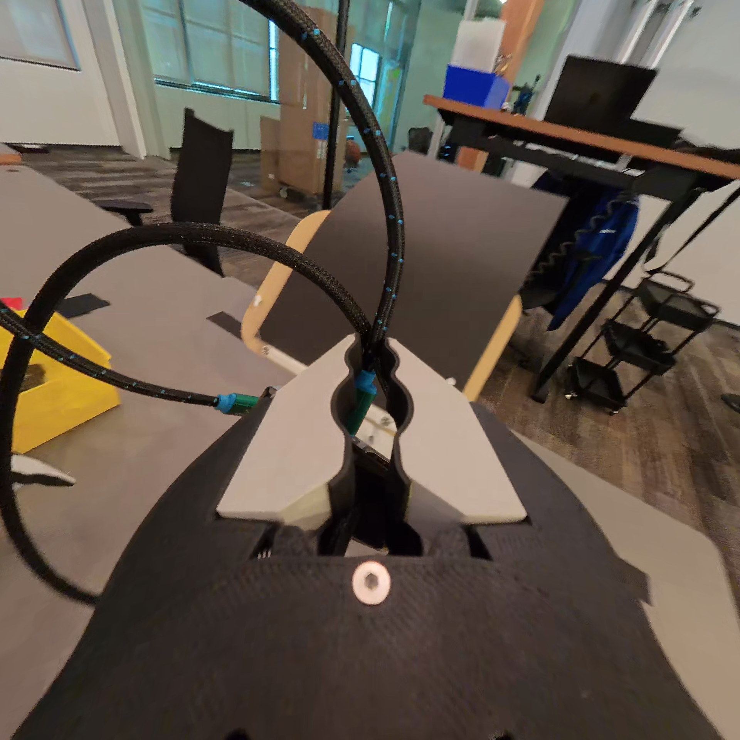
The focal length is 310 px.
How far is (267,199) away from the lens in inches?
151.78

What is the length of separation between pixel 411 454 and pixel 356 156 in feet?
18.099

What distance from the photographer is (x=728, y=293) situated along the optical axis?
3229mm

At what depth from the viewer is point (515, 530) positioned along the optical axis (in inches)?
2.41

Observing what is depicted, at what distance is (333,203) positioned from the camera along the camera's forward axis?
12.950ft

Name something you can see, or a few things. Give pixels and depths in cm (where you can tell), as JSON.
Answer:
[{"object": "dark switch", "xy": [370, 460], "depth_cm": 14.0}, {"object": "green HDMI plug", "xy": [362, 400]}]

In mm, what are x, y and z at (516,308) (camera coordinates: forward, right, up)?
(373, 176, 74)

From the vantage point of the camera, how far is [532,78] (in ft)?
13.610

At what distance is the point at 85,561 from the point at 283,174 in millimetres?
4316

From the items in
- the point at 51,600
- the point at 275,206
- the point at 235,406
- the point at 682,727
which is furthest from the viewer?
the point at 275,206

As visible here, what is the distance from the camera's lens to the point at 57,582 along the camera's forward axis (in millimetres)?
216

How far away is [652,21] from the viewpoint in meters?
2.710

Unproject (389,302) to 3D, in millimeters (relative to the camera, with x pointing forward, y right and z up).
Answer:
(129, 8, 28)

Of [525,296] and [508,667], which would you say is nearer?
[508,667]

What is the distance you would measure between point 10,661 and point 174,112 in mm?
5966

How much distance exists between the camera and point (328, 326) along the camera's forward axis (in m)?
0.418

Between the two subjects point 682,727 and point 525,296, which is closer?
point 682,727

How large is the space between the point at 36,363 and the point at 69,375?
0.200 metres
